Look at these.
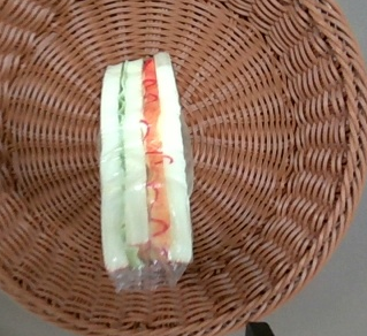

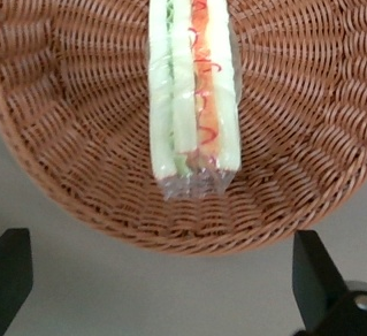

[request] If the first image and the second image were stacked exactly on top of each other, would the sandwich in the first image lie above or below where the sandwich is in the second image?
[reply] below
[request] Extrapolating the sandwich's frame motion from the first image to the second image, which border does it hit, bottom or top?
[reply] top
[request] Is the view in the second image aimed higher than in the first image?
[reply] no
